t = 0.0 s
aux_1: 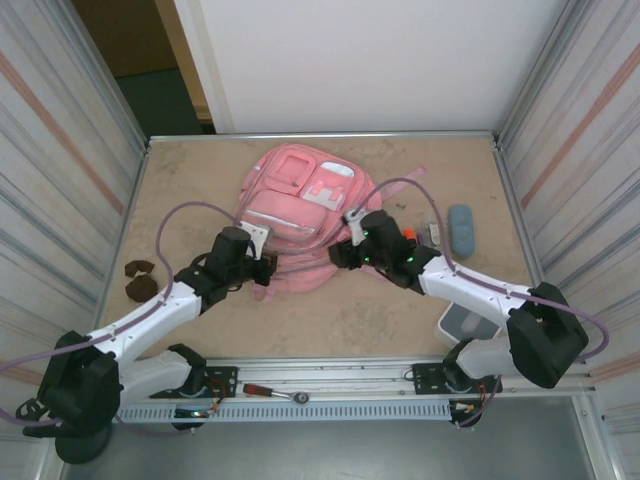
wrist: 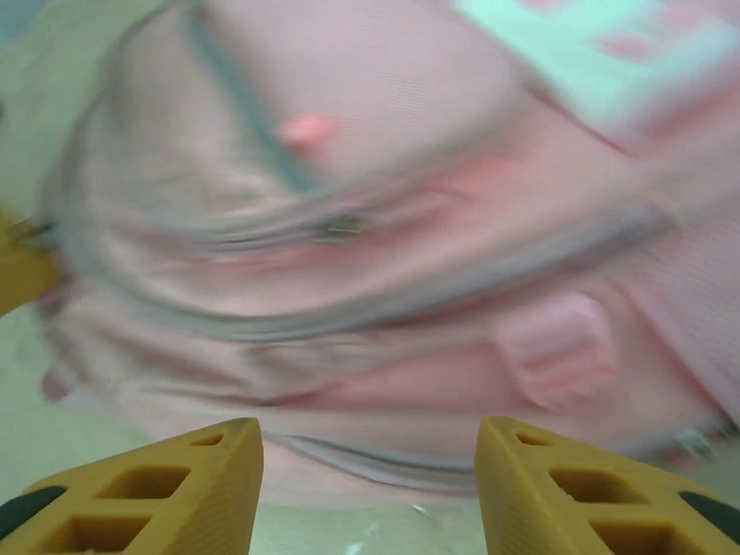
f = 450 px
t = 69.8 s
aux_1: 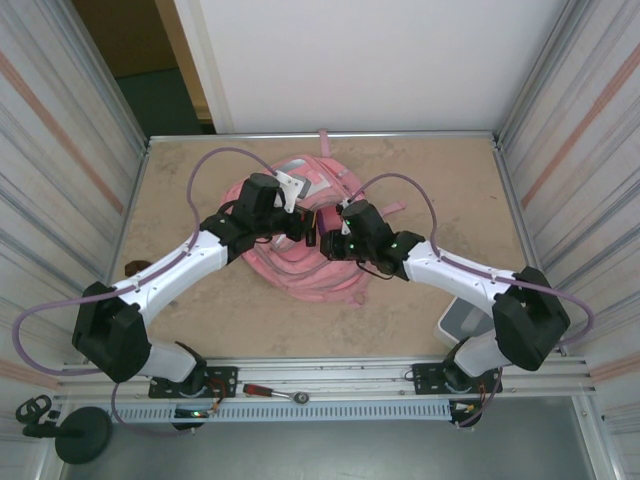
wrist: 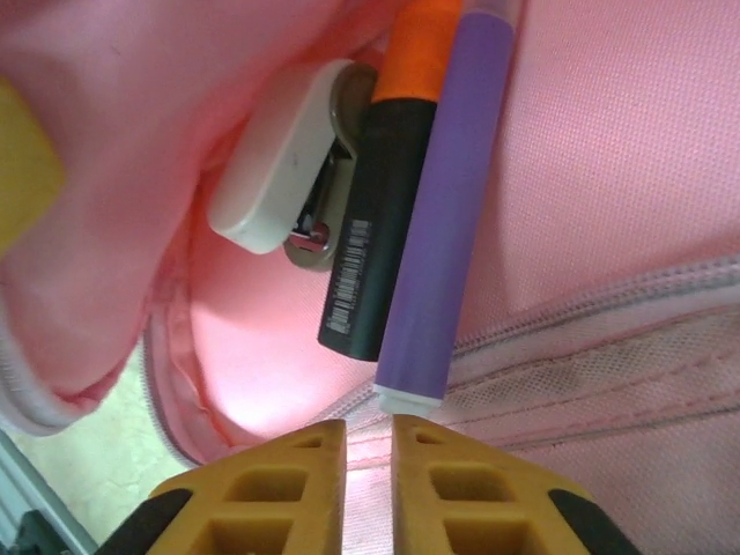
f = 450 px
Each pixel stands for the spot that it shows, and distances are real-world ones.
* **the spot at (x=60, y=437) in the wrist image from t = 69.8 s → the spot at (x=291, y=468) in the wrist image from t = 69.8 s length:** 18.7 inches
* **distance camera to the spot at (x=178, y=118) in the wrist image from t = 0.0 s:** 9.0 inches
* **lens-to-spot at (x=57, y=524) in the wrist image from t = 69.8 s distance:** 16.1 inches
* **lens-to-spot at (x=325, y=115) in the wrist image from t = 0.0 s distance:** 8.0 inches
